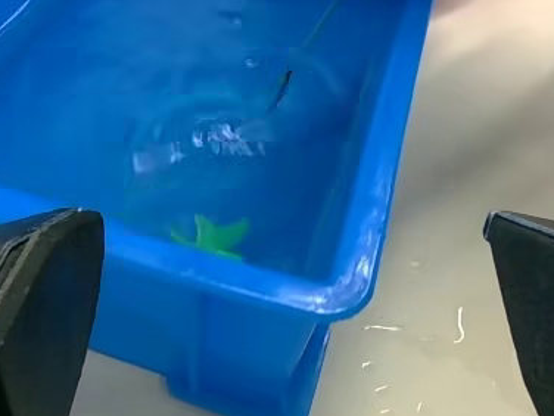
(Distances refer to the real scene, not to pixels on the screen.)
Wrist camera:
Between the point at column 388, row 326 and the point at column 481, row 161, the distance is 4.6 inches.
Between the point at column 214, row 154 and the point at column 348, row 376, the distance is 4.2 inches.
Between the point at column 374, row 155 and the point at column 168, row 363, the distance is 3.6 inches.
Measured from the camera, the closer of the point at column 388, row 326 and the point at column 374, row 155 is the point at column 374, row 155.
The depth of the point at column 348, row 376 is 7.8 inches.
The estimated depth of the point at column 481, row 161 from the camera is 11.3 inches.
